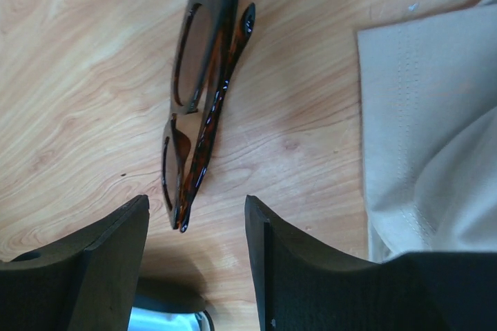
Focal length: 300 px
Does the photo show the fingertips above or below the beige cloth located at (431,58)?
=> below
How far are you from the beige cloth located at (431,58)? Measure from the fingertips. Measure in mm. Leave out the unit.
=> 120
